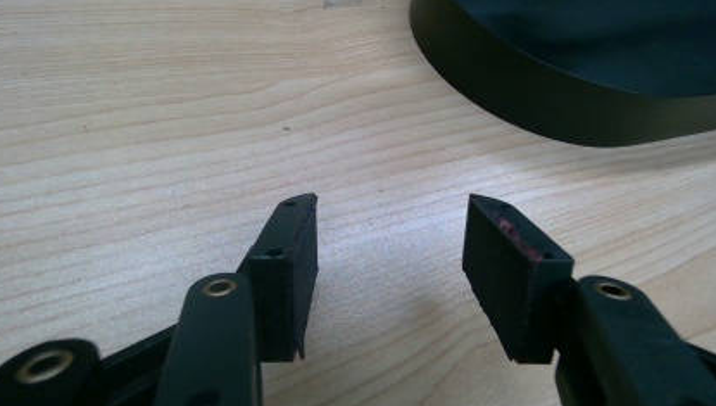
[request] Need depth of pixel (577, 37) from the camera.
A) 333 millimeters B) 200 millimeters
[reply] B
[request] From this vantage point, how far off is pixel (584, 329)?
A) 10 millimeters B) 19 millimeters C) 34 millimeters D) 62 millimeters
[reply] D
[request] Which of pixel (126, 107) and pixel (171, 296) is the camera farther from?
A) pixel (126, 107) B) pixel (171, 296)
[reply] A
